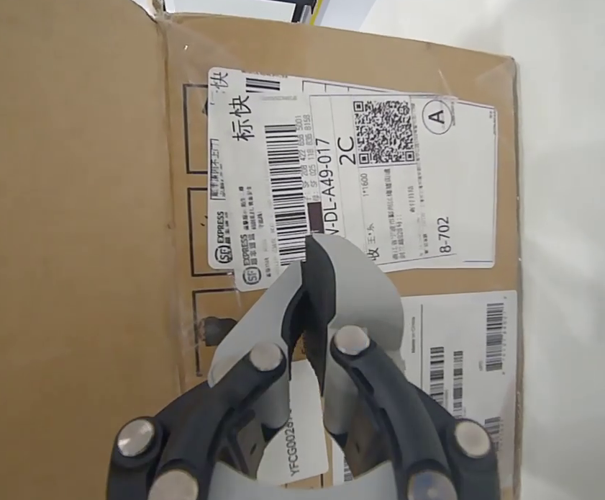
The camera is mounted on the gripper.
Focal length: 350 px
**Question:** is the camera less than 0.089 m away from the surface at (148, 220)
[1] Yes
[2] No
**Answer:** [2] No

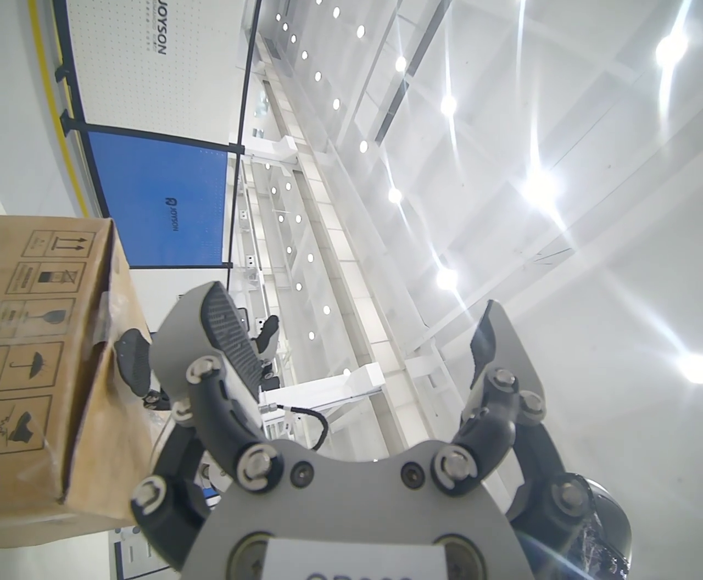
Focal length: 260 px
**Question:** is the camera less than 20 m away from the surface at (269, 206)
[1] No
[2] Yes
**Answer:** [2] Yes

